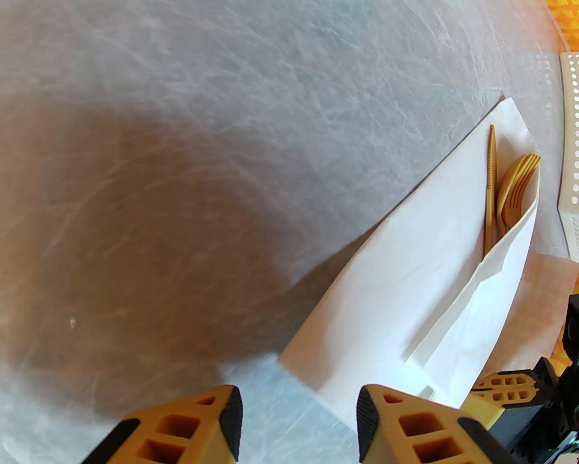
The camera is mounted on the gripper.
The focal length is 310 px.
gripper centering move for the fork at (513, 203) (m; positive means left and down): [-0.145, -0.037]
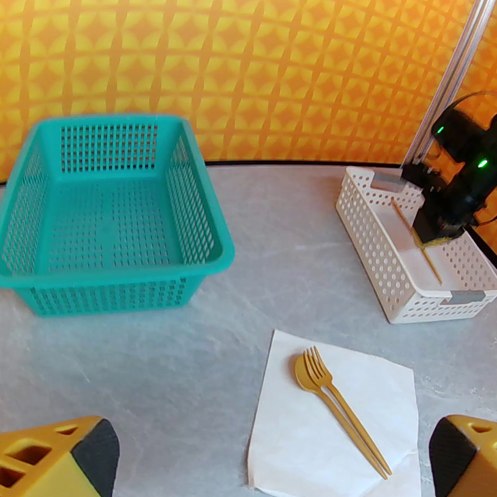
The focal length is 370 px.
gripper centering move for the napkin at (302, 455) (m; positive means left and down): [-0.049, 0.251]
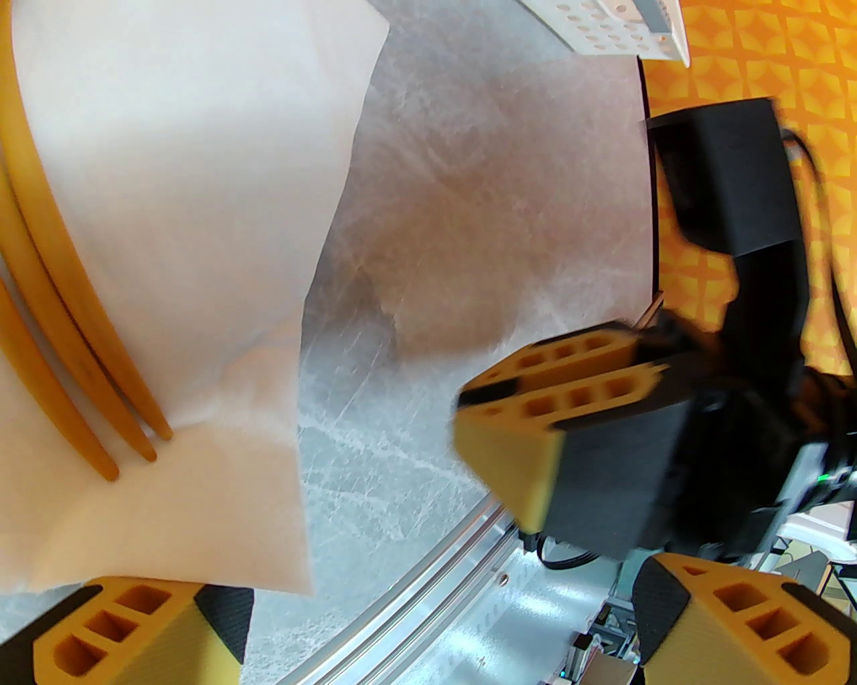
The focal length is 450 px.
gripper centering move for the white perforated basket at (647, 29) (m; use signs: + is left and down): [-0.132, -0.166]
